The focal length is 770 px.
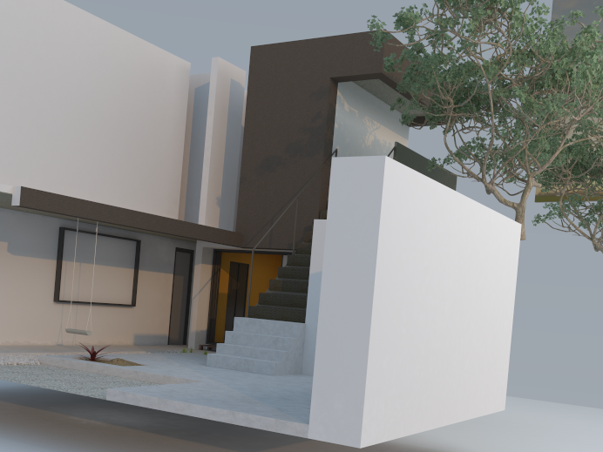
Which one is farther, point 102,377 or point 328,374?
point 102,377

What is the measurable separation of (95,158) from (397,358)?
8.84m

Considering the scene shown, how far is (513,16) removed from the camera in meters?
10.2

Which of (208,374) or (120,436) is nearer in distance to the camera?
(120,436)

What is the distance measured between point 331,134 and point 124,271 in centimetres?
462

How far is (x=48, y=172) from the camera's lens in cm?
1293

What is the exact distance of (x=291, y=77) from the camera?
14310mm

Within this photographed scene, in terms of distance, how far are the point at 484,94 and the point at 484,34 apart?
85cm

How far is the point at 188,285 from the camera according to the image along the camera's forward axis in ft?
53.2

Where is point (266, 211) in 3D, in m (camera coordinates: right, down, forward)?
(-0.65, -0.26, 14.22)

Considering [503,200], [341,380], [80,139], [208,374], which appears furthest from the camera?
[80,139]

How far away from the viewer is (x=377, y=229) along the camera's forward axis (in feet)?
20.5

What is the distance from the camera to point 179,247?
52.3 feet

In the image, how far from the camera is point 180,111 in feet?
52.2

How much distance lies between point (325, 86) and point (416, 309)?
766 cm

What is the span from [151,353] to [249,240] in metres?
2.79

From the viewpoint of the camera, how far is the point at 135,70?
581 inches

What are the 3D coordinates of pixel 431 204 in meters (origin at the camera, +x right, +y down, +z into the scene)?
(1.20, -0.19, 7.20)

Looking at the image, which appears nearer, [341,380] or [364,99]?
[341,380]

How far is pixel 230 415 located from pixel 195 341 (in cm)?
850

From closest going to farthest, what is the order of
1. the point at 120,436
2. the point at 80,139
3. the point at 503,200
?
the point at 120,436, the point at 503,200, the point at 80,139

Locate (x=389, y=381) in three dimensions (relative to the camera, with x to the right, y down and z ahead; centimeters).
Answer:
(75, 133, 650)

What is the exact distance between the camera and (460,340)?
26.4 ft
